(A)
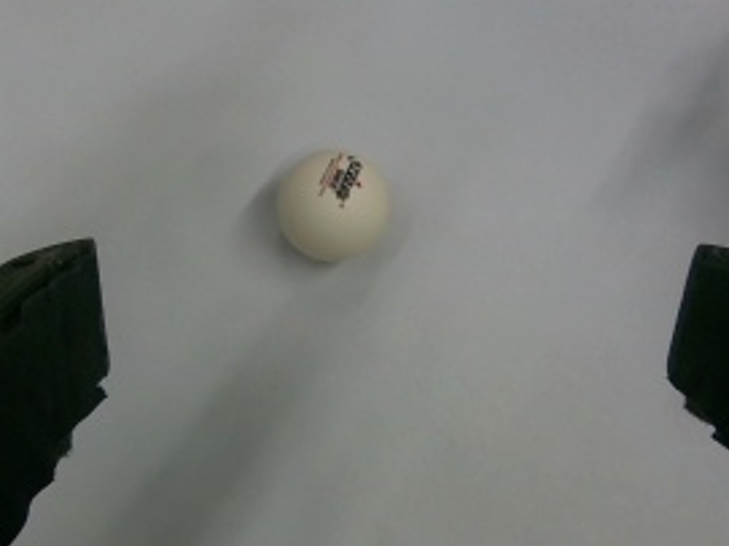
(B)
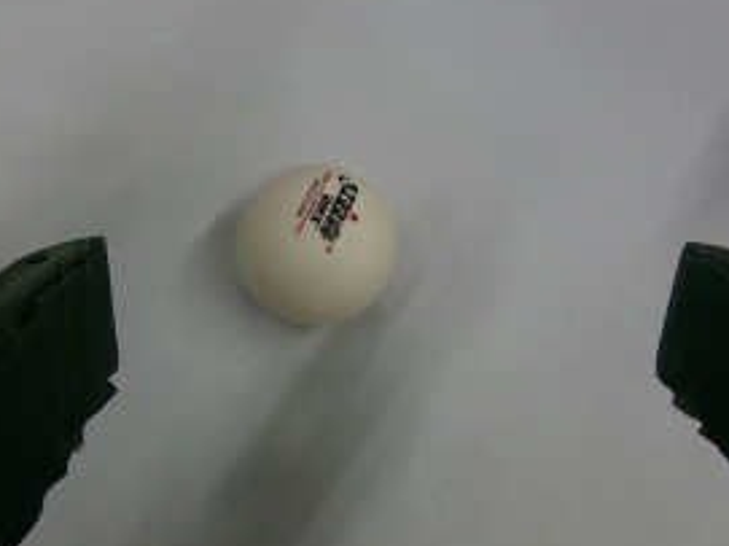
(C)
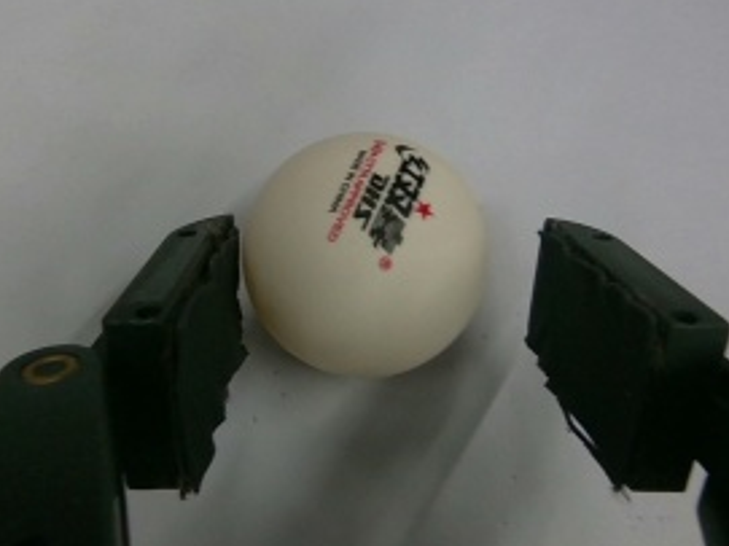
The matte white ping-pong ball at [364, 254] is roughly 1.4 inches across.
